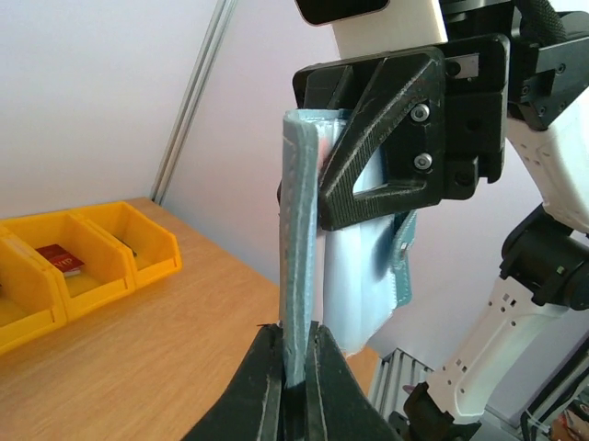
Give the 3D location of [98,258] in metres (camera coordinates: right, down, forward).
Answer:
(-0.315, 0.067, 0.586)

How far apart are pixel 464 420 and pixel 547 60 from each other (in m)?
0.428

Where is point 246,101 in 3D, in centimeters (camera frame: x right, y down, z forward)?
(-10.7, -27.4, 84.6)

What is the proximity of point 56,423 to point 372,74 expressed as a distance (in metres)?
0.468

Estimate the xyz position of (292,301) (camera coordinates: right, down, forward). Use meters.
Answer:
(0.000, 0.018, 0.078)

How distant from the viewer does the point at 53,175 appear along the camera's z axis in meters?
0.679

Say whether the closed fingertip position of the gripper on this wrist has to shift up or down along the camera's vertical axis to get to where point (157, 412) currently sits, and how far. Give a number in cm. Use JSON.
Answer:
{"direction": "down", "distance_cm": 21.0}

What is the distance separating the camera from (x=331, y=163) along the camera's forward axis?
121 millimetres

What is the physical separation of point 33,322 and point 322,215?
47.3 cm

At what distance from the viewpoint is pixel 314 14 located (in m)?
0.162

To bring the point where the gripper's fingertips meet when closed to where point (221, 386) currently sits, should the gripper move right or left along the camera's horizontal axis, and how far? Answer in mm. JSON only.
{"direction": "left", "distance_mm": 104}

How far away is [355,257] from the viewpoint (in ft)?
0.451

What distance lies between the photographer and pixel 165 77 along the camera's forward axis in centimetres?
78.9

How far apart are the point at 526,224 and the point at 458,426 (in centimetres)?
26.8

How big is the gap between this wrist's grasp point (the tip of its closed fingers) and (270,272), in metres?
0.804

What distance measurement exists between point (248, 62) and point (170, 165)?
1.087ft

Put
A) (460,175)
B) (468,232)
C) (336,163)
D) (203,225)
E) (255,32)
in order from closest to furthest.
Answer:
(336,163), (460,175), (468,232), (255,32), (203,225)

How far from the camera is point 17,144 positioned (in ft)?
1.932

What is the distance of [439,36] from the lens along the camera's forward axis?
15.3 centimetres

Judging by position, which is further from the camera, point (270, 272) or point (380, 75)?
point (270, 272)

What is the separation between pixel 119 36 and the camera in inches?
25.20

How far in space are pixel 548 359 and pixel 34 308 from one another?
905 millimetres

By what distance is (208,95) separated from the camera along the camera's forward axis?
0.876 m

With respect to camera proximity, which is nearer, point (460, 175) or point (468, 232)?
point (460, 175)

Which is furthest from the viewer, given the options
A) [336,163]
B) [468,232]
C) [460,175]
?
[468,232]

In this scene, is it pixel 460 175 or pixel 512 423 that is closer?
pixel 460 175

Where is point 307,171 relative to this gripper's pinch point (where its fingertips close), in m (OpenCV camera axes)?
(0.003, -0.043, -0.024)
